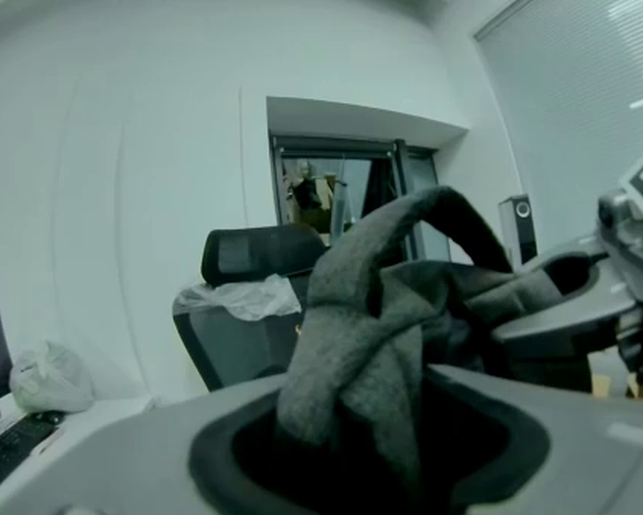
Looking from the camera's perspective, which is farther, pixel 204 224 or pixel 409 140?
pixel 409 140

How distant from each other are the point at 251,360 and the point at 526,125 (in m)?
1.754

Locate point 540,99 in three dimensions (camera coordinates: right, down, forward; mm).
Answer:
(1182, -907, 773)

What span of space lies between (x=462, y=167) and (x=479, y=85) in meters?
0.587

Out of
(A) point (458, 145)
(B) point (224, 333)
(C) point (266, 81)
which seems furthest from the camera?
(A) point (458, 145)

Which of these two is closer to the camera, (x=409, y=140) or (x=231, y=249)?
(x=231, y=249)

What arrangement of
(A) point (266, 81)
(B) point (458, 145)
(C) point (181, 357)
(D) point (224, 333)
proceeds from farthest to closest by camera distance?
(B) point (458, 145) → (A) point (266, 81) → (C) point (181, 357) → (D) point (224, 333)

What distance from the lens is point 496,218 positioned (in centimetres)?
119.2

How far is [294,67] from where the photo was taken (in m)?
0.945

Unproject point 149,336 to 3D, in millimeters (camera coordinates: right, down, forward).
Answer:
(-658, 294, 766)

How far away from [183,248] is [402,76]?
4.868 ft

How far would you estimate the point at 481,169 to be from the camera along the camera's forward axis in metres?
1.236

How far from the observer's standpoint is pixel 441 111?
1.185 m

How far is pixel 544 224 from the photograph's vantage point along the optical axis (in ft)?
3.031

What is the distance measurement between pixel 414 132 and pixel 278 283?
129.8cm

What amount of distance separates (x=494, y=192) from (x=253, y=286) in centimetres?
146.7

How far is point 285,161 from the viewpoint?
1269 mm

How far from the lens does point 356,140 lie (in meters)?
1.333

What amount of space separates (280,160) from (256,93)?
367 mm

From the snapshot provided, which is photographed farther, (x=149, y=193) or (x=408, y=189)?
(x=408, y=189)

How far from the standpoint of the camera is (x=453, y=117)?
47.69 inches

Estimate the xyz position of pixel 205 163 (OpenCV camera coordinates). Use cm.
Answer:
(-46.1, -36.6, 84.0)

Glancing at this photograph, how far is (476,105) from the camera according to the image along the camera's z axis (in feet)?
3.749
